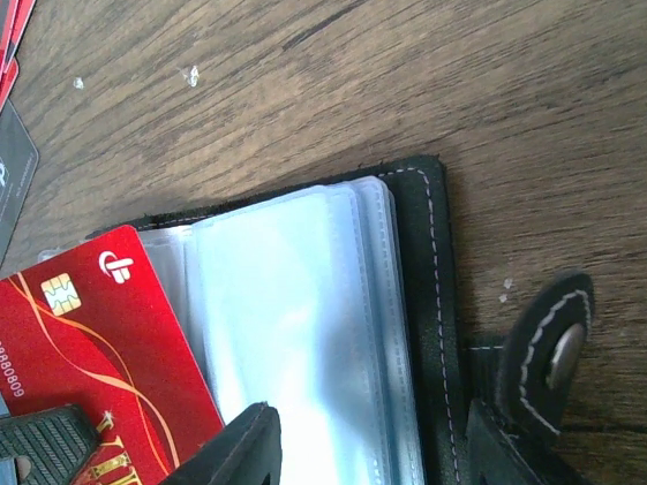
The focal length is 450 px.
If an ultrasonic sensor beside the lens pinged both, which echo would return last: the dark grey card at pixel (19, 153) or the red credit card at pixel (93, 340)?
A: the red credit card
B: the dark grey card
B
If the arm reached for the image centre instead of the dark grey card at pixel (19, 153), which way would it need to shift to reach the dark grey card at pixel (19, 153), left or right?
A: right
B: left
B
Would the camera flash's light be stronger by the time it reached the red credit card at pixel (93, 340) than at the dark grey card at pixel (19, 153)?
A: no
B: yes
B
